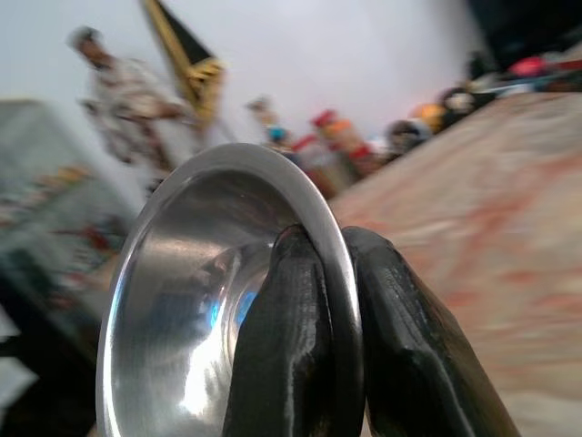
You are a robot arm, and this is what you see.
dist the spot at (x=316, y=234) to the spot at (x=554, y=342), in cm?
26.5

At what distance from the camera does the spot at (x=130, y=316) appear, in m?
0.147

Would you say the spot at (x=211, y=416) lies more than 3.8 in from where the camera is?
Yes.

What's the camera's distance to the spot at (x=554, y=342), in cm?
25.2

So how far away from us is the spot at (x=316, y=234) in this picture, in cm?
7.8

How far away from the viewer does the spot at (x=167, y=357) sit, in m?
0.146

